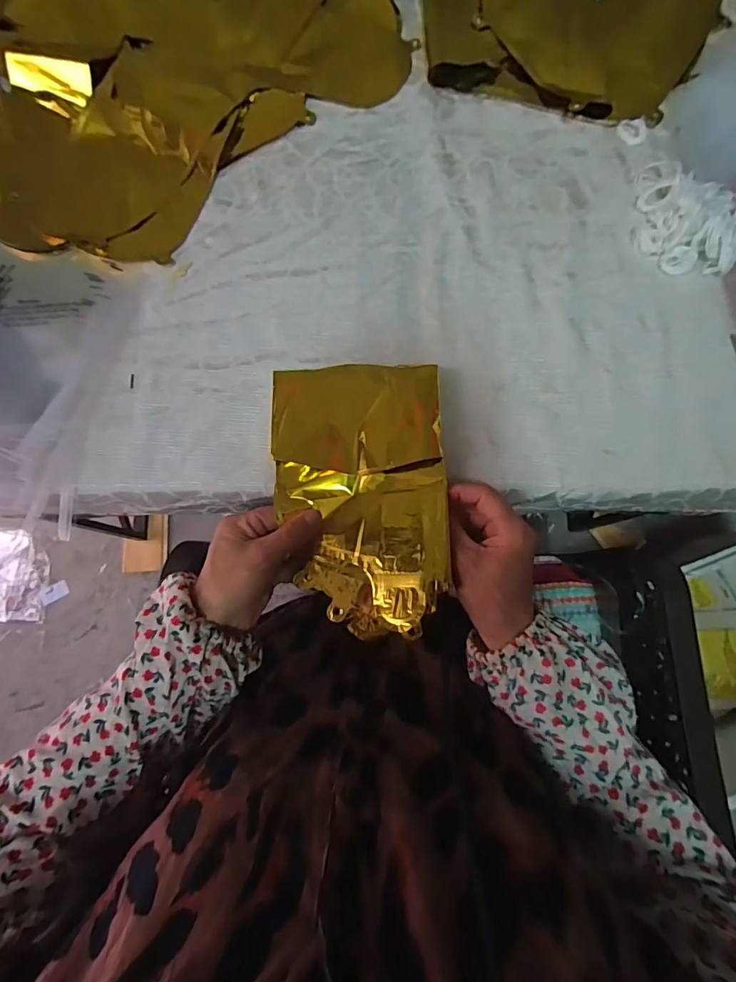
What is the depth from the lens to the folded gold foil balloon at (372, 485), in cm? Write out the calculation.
Edges: (350, 364), (368, 640)
Real size across the line of sight: about 21.7 cm
Apparent size = sqrt((368 - 350)^2 + (640 - 364)^2) = 277 px
Focal length: about 450 px
Distance = focal length * real size / apparent size = 450 * 21.7 / 277 = 35.3 cm
